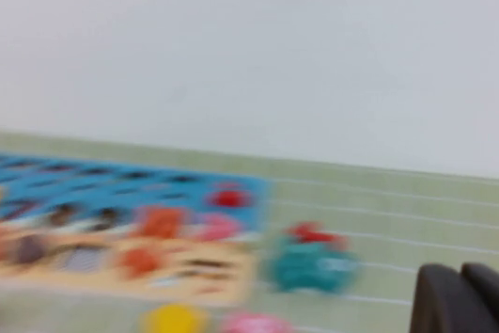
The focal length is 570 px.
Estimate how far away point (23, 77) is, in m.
0.573
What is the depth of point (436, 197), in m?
0.500
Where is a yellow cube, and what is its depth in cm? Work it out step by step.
Pixel: (174, 326)
Endpoints: (145, 329), (203, 329)
Size in pixels = 203 - 145 = 58 px
True size: about 3.5 cm
Depth = focal length * true size / size in pixels = 570 * 3.5 / 58 = 34.4 cm
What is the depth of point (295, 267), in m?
0.389
